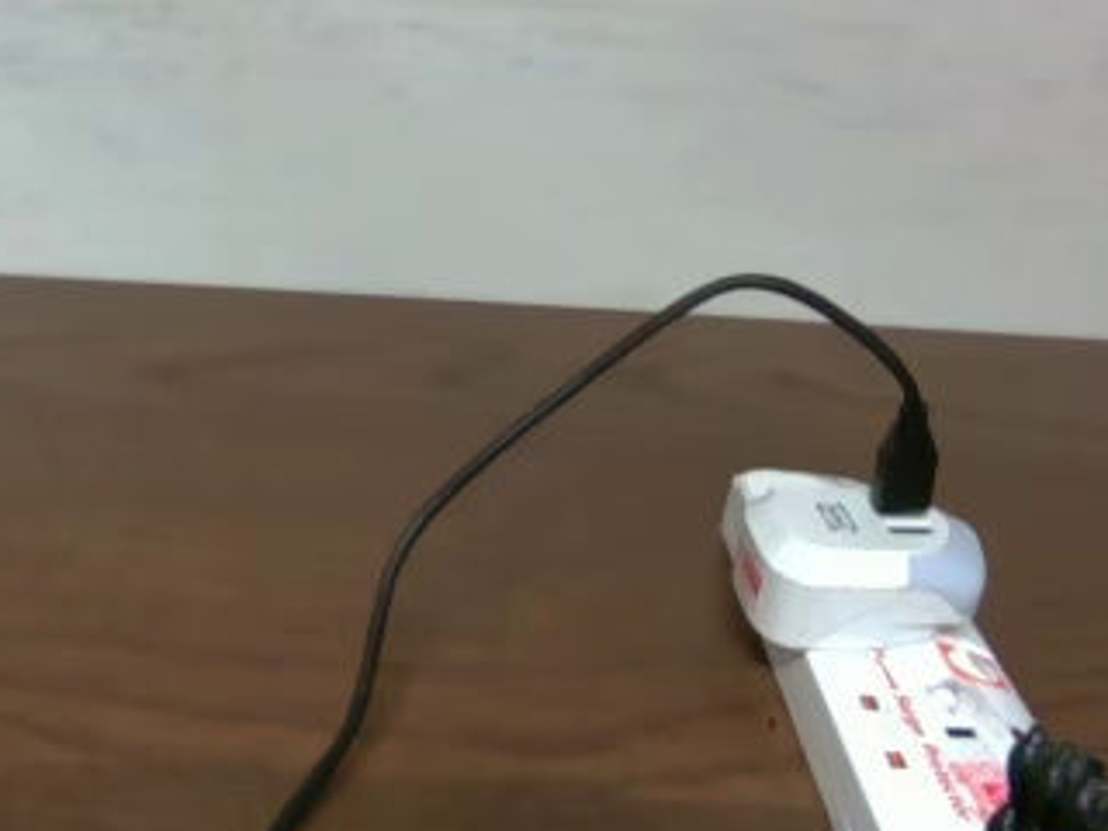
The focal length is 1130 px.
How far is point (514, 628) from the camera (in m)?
0.380
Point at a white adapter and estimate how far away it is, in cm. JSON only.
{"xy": [856, 583], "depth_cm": 33.1}
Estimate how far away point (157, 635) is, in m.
0.369
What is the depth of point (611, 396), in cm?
52.7
